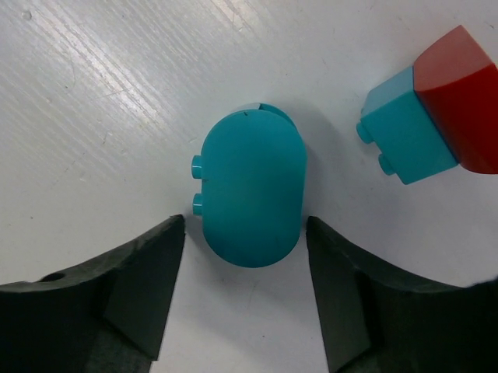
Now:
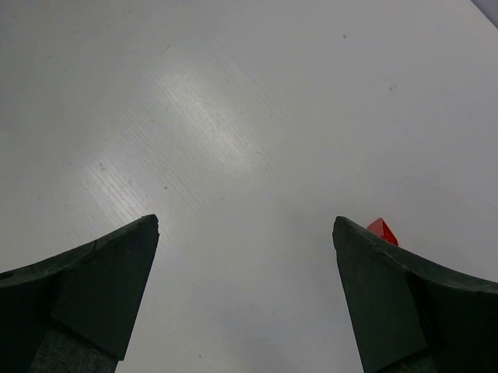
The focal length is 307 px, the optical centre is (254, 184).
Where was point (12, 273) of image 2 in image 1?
on the gripper
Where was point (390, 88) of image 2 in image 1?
out of view
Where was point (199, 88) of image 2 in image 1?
out of view
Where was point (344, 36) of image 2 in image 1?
out of view
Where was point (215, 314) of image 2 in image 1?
hidden
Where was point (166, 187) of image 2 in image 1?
out of view
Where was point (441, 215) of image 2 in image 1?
out of view
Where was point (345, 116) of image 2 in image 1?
out of view
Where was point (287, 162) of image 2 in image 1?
out of view
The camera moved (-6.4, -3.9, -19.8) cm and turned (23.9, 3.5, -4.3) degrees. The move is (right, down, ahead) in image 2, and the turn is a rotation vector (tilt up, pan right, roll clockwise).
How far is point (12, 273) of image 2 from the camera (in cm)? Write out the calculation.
Same point in image 1: it moves with the camera, so can't triangulate
Estimated depth ≈ 7.9 cm
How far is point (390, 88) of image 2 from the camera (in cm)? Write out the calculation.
Same point in image 1: out of view, so can't triangulate
Estimated depth ≈ 34.8 cm
